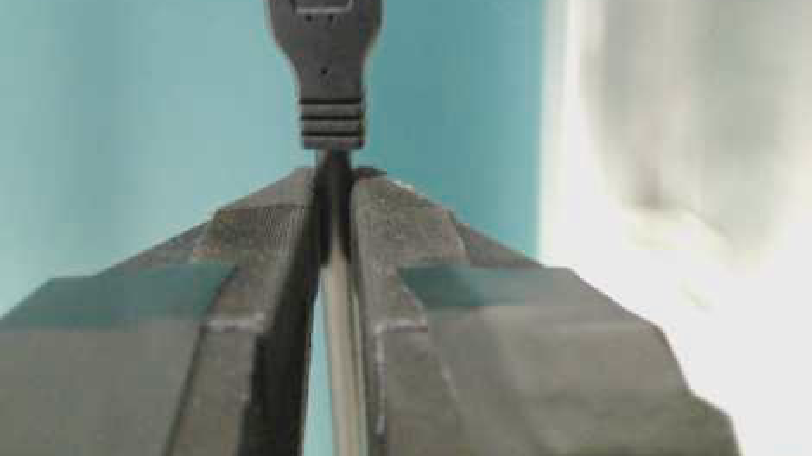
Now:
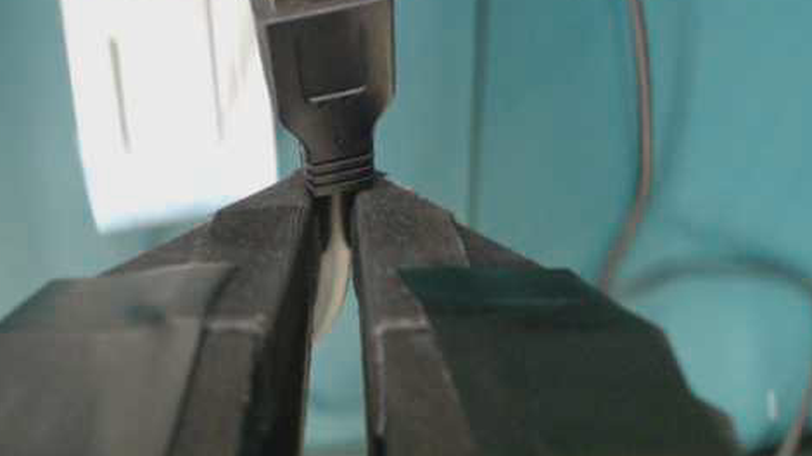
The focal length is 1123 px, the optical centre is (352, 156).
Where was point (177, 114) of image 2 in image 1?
out of view
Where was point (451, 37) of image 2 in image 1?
out of view
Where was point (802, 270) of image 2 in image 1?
out of view
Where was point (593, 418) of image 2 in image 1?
on the gripper
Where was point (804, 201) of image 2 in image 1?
out of view
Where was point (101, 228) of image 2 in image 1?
out of view
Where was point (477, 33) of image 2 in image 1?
out of view
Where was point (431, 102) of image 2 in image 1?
out of view
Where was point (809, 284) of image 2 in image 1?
out of view
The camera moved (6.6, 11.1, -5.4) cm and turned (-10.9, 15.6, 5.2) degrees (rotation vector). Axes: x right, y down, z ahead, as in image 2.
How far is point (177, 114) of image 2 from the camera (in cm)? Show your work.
Match in image 1: out of view, so can't triangulate
Estimated depth ≈ 35.2 cm
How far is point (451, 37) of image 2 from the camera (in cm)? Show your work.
Match in image 1: out of view, so can't triangulate
Estimated depth ≈ 35.2 cm
